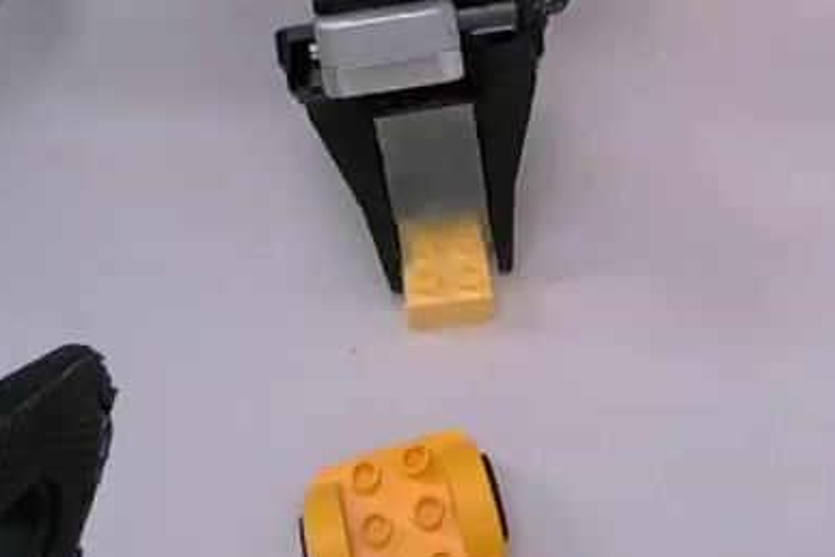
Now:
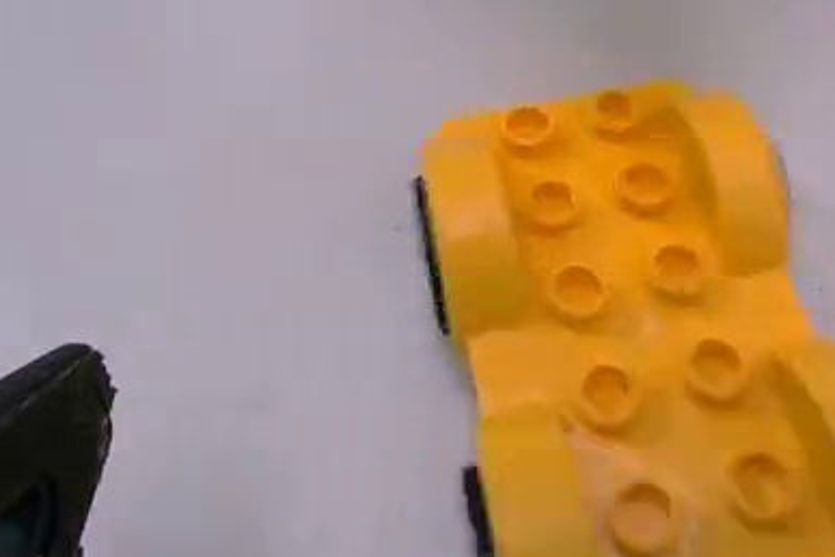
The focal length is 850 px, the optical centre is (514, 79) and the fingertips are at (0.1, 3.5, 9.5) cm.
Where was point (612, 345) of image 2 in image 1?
out of view
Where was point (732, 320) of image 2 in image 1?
out of view
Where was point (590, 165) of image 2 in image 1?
[398, 500]
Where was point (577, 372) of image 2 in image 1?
out of view
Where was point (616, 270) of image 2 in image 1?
out of view
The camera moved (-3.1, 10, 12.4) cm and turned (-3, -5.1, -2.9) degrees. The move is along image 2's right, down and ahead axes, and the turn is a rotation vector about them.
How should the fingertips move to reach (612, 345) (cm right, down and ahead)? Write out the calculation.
Same point in image 1: out of view, so can't triangulate
Estimated depth ≈ 12.6 cm
Right of the camera = (x − centre x) × depth / focal length = (612 − 514) × 12.6 / 850 = 1.5 cm
Down from the camera = (y − centre y) × depth / focal length = (345 − 79) × 12.6 / 850 = 3.9 cm
Offset = (right, down, depth) − fingertips = (1.5, 3.9, 12.6) − (0.1, 3.5, 9.5) = (1.4, 0.4, 3.1) cm
Would the fingertips close on that exact spot? no
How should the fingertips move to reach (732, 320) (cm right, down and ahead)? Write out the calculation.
Same point in image 1: out of view, so can't triangulate
Estimated depth ≈ 12.8 cm
Right of the camera = (x − centre x) × depth / focal length = (732 − 514) × 12.8 / 850 = 3.3 cm
Down from the camera = (y − centre y) × depth / focal length = (320 − 79) × 12.8 / 850 = 3.6 cm
Offset = (right, down, depth) − fingertips = (3.3, 3.6, 12.8) − (0.1, 3.5, 9.5) = (3.2, 0.1, 3.3) cm
Would the fingertips close on that exact spot? no
